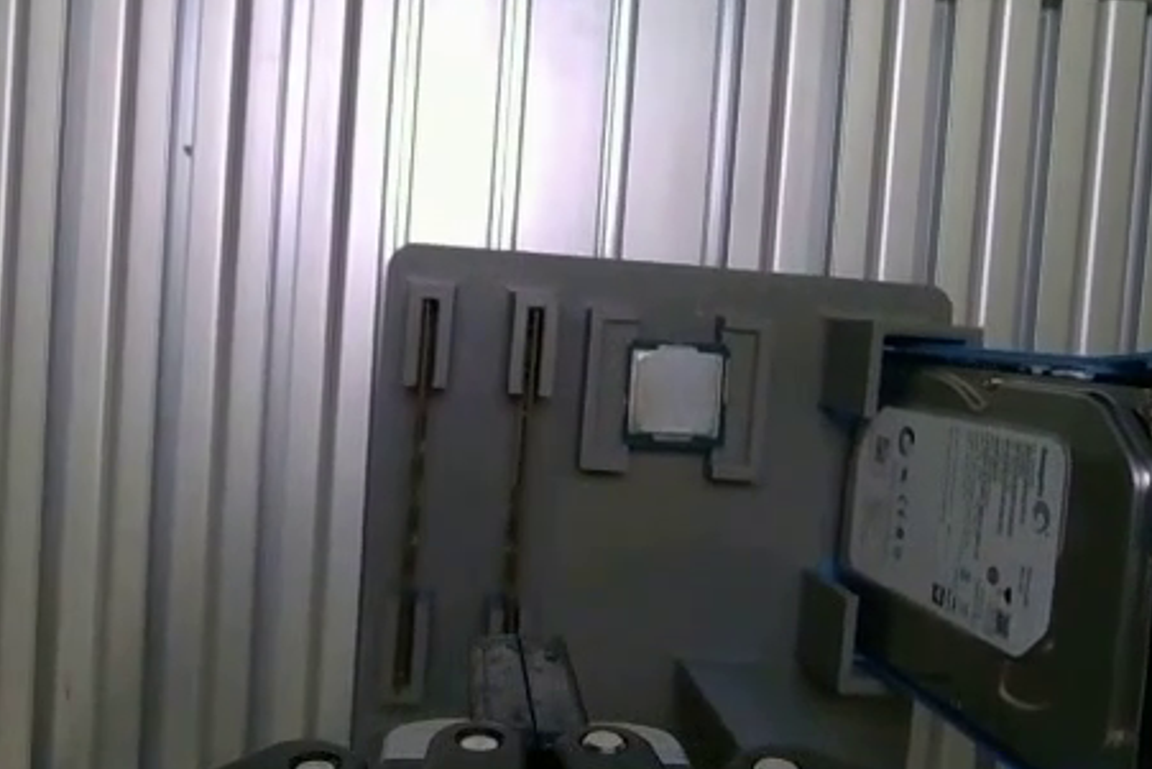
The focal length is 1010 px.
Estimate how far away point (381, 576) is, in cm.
36.5
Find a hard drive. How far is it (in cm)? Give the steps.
Pixel: (1025, 599)
Edges: (1006, 757), (1056, 374)
Apparent size = sqrt((1056 - 1006)**2 + (757 - 374)**2) = 386 px
Actual size ~ 10.1 cm
Depth = focal length * actual size / apparent size = 1010 * 10.1 / 386 = 26.4 cm
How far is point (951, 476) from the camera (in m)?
0.30
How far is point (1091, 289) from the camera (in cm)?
37.5
